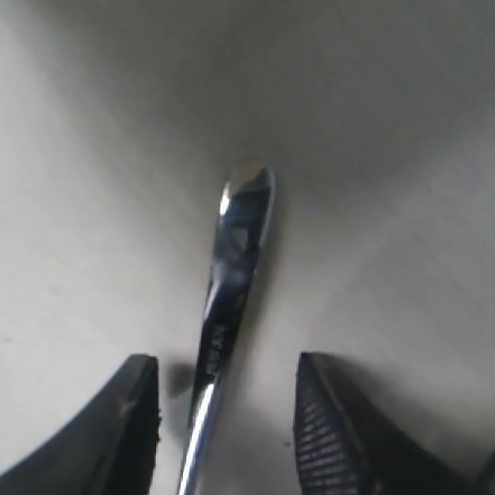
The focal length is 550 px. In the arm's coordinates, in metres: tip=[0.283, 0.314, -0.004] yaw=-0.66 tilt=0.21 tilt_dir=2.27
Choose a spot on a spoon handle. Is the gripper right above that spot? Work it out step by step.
Spoon handle: at (230, 275)
Where the gripper would land: (230, 388)
Error right in the image ≈ 0.000 m
Error up in the image ≈ 0.026 m
Image right, in the arm's axes = (cos(yaw), sin(yaw)) = (cos(-0.66), sin(-0.66)) = (0.790, -0.613)
Image up, in the arm's axes = (-sin(yaw), cos(yaw)) = (0.613, 0.790)
Move = error right × image right + error up × image up = 0.000 × (0.790, -0.613) + 0.026 × (0.613, 0.790) = (0.016, 0.021) m
Goal = tip + move = (0.283, 0.314) + (0.016, 0.021) = (0.299, 0.335) m
Distance to move = √(0.016² + 0.021²) = 0.026 m
Lined up (within 0.02 m)? 0.026 ≥ 0.02, so no
